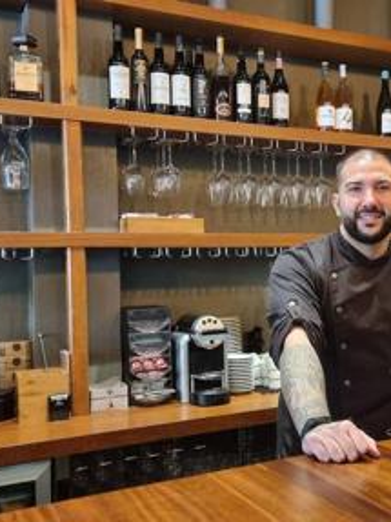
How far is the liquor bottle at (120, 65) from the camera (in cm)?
258.8
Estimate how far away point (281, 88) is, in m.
2.953
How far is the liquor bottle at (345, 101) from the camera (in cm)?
315.0
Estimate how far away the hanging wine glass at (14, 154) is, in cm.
249.3
